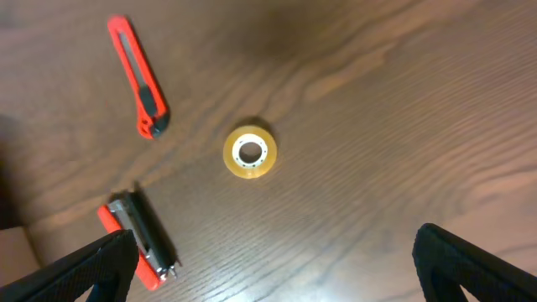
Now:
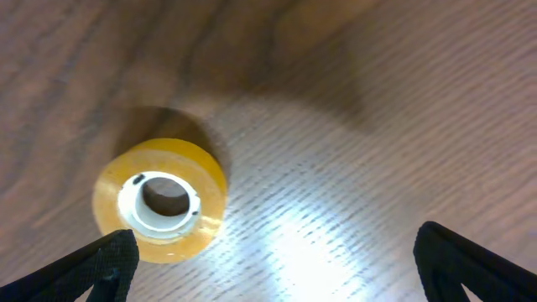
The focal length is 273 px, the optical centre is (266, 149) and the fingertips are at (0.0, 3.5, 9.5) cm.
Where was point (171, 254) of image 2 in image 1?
[250, 174]
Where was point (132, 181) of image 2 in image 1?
[240, 140]
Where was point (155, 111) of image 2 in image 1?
[252, 117]
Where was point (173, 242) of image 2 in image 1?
[251, 169]
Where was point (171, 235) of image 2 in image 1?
[250, 167]
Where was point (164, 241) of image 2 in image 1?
[247, 169]
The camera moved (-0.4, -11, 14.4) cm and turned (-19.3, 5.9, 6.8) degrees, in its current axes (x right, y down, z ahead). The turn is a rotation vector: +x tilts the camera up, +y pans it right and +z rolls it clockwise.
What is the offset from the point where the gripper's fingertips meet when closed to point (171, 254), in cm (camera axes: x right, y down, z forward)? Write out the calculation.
Match in image 1: (250, 174)
Lens distortion: small
Without the rotation = (250, 174) rotated by (19.3, -5.9, -6.8) degrees = (218, 84)
Disparity in y = 84 - 254 = -170 px
Pixels from centre = 84 - 149 = -65 px
Depth = (focal length * move down - pixels from centre * move ahead) / disparity = (273 * (-11) - (-65) * 14.4) / (-170) = (-3003 - (-936)) / (-170) = -2067 / (-170) = 12.2 cm
Right of the camera = (x - centre x) * depth / focal length = (171 - 266) * 12.2 / 273 = -4.2 cm
Down from the camera = (y - centre y) * depth / focal length = (254 - 149) * 12.2 / 273 = 4.7 cm
From the fingertips = (right, down, depth) - fingertips = (-4.2, 4.7, 12.2) - (0.0, 3.5, 9.5) = (-4.2, 1.2, 2.7) cm
Would closing now pinch that exact spot? no
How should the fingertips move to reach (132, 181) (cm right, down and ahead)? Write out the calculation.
Match in image 1: (240, 140)
Lens distortion: small
Without the rotation = (240, 140) rotated by (19.3, -5.9, -6.8) degrees = (201, 48)
Disparity in y = 48 - 181 = -133 px
Pixels from centre = 48 - 149 = -101 px
Depth = (focal length * move down - pixels from centre * move ahead) / disparity = (273 * (-11) - (-101) * 14.4) / (-133) = (-3003 - (-1454.4)) / (-133) = -1548.6 / (-133) = 11.6 cm
Right of the camera = (x - centre x) * depth / focal length = (132 - 266) * 11.6 / 273 = -5.7 cm
Down from the camera = (y - centre y) * depth / focal length = (181 - 149) * 11.6 / 273 = 1.4 cm
From the fingertips = (right, down, depth) - fingertips = (-5.7, 1.4, 11.6) - (0.0, 3.5, 9.5) = (-5.7, -2.1, 2.1) cm
Would closing now pinch that exact spot? no
